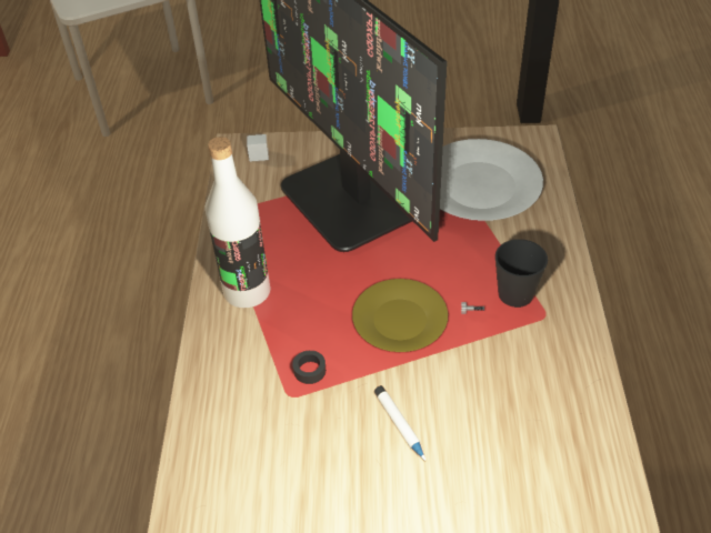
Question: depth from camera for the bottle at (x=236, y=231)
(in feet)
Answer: approximately 4.1 ft

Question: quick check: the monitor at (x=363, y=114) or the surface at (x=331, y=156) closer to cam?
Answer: the monitor at (x=363, y=114)

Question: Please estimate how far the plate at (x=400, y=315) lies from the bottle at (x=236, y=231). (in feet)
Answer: approximately 1.0 ft

